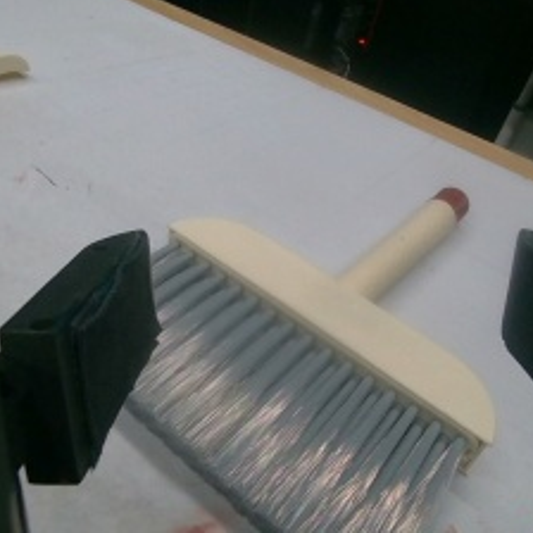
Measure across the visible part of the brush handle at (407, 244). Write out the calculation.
True size ≈ 2.0 cm
Edge pixels: (395, 230), (420, 259)
Size in the image = √((420 − 395)² + (259 − 230)²) = 38 px
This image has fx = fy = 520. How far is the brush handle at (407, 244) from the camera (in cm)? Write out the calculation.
Depth = focal length × true size ÷ size in the image = 520 × 2.0 ÷ 38 = 27.4 cm
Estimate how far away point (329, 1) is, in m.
1.86
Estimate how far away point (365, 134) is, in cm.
42.5
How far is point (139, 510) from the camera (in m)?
0.16
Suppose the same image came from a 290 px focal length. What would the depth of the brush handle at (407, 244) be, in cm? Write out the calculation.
Depth = focal length × true size ÷ size in the image = 290 × 2.0 ÷ 38 = 15.3 cm
